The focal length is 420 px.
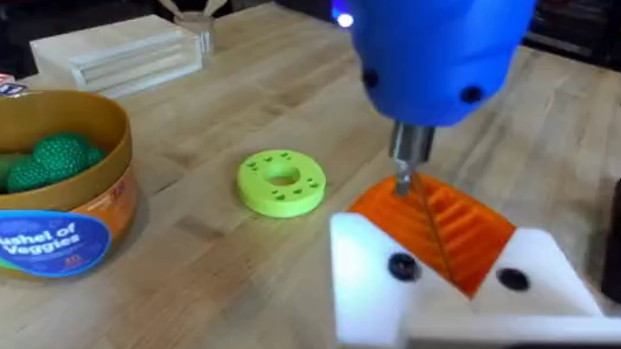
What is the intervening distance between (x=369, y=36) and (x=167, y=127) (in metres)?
0.445

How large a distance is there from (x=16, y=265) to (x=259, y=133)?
0.281 m

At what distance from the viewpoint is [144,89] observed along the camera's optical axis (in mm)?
574

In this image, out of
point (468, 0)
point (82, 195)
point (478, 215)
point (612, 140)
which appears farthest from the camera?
point (612, 140)

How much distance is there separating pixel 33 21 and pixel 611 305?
275.7 centimetres

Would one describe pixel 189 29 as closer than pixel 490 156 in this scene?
No

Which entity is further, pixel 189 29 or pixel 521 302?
pixel 189 29

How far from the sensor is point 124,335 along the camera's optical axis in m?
0.297

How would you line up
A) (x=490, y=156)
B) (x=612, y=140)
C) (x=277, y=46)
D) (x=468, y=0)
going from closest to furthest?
(x=468, y=0) < (x=490, y=156) < (x=612, y=140) < (x=277, y=46)

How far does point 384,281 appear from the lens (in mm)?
109

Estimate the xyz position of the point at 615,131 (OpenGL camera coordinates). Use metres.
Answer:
(0.427, 0.060, -0.594)

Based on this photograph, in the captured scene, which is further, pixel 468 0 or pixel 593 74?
pixel 593 74

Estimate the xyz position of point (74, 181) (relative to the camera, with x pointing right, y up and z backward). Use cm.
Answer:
(-15.1, -0.4, -27.1)

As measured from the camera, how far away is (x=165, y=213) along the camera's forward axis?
393 millimetres

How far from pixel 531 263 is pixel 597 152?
0.531 metres

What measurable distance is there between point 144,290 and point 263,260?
9.5cm

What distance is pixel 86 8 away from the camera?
2.513m

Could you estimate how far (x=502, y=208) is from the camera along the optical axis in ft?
1.457

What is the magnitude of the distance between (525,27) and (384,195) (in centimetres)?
7.4

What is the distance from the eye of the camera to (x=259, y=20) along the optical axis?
820 mm

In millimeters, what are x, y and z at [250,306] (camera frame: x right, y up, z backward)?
(-46, -100, -325)

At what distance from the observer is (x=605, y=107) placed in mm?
648

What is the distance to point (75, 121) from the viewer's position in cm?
36.6
